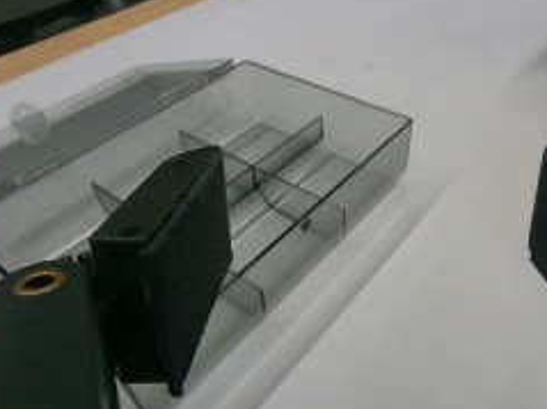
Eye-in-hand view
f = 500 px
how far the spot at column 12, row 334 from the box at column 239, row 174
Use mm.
approx. 220 mm
